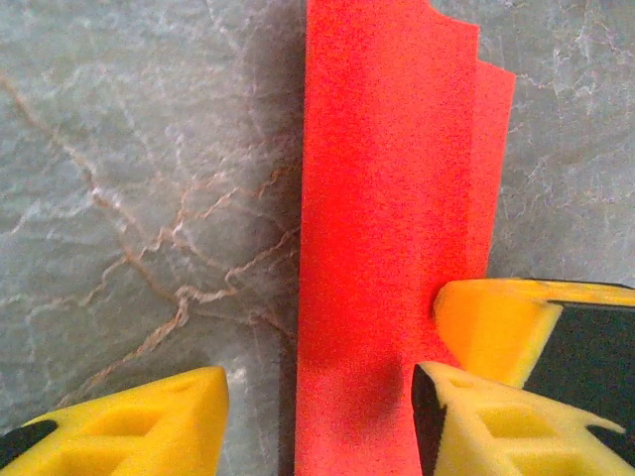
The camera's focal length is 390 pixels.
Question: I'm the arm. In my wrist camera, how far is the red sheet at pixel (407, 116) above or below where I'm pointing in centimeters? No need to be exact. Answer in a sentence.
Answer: I'd say 5 cm up.

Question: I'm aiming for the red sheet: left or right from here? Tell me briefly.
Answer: Easy: right.

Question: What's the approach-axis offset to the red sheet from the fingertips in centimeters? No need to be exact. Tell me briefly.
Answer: Around 5 cm forward.

